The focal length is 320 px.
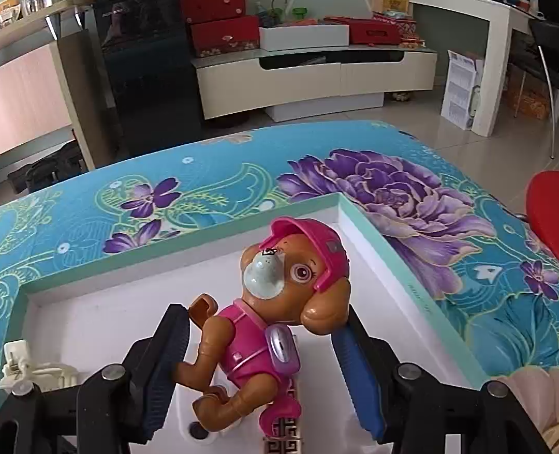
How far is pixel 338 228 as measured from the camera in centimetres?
27.2

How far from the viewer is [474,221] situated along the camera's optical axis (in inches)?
10.48

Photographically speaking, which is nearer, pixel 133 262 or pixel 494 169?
pixel 133 262

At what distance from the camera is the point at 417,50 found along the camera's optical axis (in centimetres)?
140.5

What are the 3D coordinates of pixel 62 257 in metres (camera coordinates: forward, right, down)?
(0.259, -0.213, 0.030)

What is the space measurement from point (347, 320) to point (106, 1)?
120.7 centimetres

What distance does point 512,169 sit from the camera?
1.182 meters

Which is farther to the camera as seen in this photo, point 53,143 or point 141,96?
point 53,143

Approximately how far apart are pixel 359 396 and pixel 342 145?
336mm

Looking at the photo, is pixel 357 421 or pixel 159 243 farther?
pixel 159 243

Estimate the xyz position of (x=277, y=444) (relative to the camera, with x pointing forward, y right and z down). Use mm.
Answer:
(132, 1, 109)

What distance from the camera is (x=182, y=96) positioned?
112.3cm

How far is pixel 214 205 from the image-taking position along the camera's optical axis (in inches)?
11.95

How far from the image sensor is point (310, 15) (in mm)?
1414

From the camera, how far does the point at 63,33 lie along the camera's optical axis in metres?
1.006

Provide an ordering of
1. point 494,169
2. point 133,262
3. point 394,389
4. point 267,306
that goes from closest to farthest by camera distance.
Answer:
1. point 394,389
2. point 267,306
3. point 133,262
4. point 494,169

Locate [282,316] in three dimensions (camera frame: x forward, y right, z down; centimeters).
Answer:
(10.1, 0.1, 2.9)

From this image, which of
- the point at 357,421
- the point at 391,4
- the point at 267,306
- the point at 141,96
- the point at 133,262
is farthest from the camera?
the point at 391,4

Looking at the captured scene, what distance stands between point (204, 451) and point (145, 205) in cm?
24.5

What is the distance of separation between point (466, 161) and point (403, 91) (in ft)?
2.105

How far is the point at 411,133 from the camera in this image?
54.48 inches

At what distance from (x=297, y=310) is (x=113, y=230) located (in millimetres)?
251

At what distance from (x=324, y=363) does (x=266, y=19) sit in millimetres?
1589
